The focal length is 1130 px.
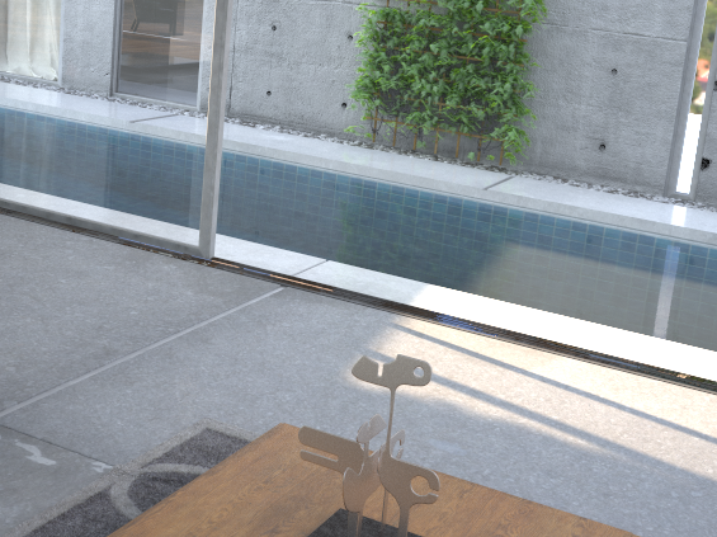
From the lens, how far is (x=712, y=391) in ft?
16.6

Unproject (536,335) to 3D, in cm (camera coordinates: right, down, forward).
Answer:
(87, 33, 558)

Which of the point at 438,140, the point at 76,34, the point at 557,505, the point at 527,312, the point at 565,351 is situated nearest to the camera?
the point at 557,505

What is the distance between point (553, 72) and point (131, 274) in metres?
4.79

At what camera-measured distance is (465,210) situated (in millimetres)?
8350

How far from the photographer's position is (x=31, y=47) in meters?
6.50

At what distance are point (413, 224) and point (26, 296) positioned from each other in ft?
10.3

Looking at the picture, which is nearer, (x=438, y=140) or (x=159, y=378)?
(x=159, y=378)

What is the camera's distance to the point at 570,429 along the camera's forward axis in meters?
4.52

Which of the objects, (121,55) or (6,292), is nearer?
(6,292)

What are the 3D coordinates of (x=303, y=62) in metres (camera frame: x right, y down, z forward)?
(-0.51, -1.91, 10.37)

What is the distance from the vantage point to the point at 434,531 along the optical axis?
2.92 meters

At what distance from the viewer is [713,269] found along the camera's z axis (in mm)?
7392

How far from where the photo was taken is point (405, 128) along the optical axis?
396 inches

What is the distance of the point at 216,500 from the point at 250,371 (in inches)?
71.2

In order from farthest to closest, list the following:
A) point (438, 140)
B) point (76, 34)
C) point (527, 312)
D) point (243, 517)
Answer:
point (438, 140) → point (76, 34) → point (527, 312) → point (243, 517)

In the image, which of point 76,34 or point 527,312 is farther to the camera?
point 76,34

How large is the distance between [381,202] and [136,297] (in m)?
3.15

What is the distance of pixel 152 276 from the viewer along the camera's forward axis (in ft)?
19.2

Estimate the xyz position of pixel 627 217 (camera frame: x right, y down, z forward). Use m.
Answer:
(1.98, -0.38, 8.35)

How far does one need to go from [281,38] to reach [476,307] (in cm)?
526

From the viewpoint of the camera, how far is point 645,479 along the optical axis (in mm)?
4163

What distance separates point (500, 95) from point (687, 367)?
4.45 m
